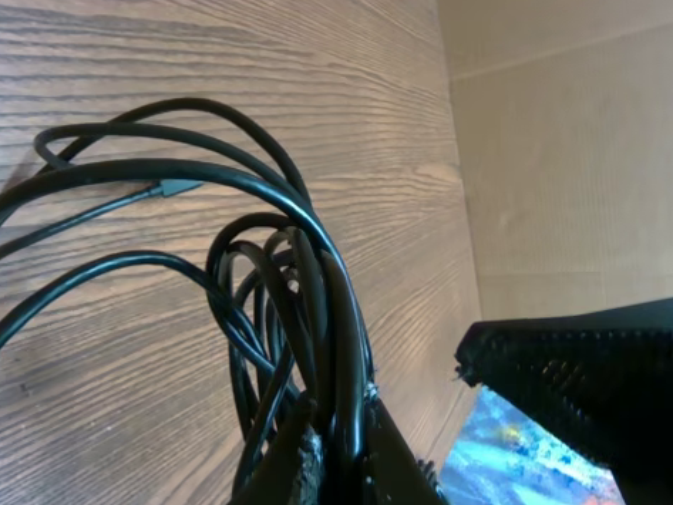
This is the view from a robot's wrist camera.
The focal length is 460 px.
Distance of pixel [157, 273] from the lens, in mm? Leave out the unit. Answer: 273
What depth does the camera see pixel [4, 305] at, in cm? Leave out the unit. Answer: 20.4
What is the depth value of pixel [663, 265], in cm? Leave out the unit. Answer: 75.6
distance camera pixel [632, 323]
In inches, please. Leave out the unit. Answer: 5.6
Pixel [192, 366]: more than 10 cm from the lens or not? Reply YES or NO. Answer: YES
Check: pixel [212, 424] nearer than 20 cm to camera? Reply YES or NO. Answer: NO
